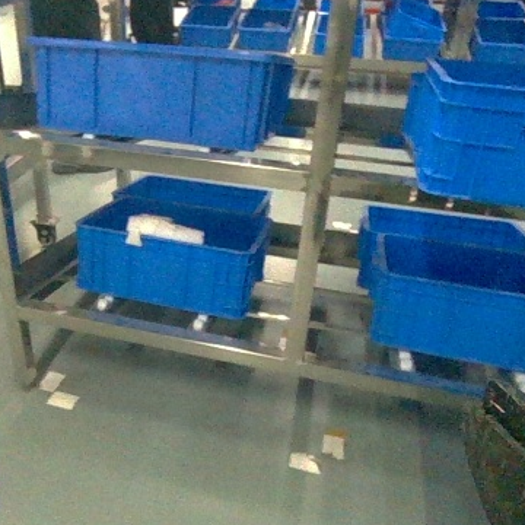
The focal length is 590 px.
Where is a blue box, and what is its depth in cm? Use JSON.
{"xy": [215, 98], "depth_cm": 105.6}
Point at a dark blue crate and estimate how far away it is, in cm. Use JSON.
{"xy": [515, 312], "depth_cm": 115.3}
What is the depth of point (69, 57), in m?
1.104
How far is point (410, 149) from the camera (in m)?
1.083
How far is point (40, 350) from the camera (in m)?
1.641
